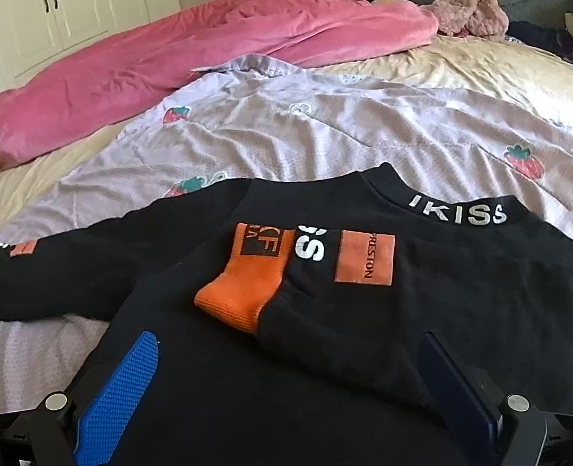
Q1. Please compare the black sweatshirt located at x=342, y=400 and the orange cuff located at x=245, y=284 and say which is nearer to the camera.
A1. the black sweatshirt

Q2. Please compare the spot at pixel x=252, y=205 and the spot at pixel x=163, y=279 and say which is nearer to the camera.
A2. the spot at pixel x=163, y=279

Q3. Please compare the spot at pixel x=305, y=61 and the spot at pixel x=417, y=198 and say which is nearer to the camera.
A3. the spot at pixel x=417, y=198

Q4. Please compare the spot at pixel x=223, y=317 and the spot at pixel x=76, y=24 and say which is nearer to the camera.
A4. the spot at pixel x=223, y=317

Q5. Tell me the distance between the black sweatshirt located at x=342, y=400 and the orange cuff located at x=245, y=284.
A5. 4.0 inches

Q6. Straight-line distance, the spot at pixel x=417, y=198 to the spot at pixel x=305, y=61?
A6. 23.8 inches

